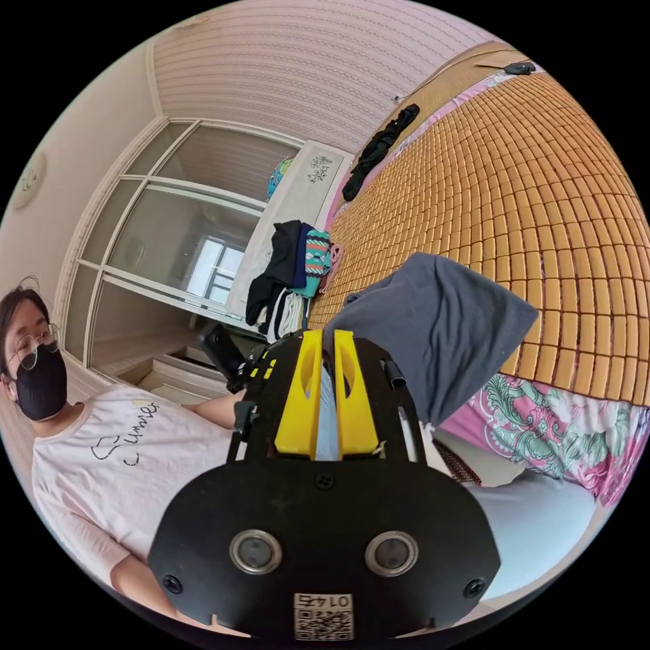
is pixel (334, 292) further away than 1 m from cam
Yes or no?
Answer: No
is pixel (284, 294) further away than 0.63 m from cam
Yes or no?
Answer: Yes
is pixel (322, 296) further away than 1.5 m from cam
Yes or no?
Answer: No
